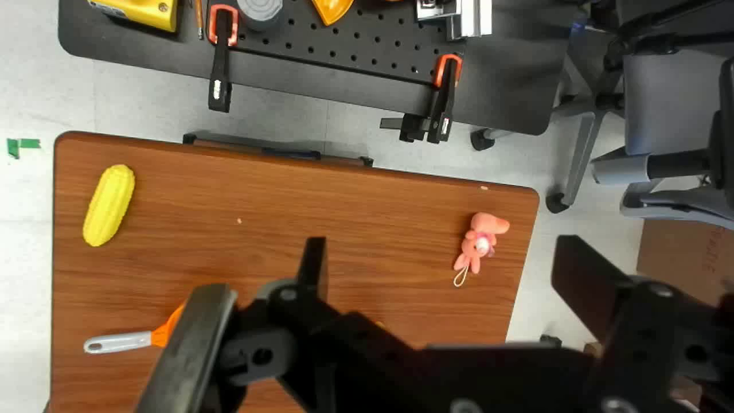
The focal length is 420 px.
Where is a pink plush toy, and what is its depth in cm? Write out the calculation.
Pixel: (488, 225)
Opposite edges: (459, 286), (494, 215)
Span in pixels = sqrt((494 - 459)^2 + (286 - 215)^2) = 79 px
Real span: about 11.4 cm
Distance from the camera = focal length * real span / span in pixels = 420 * 11.4 / 79 = 60.6 cm
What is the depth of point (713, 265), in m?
1.358
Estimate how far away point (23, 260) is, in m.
1.053
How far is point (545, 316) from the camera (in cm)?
157.5
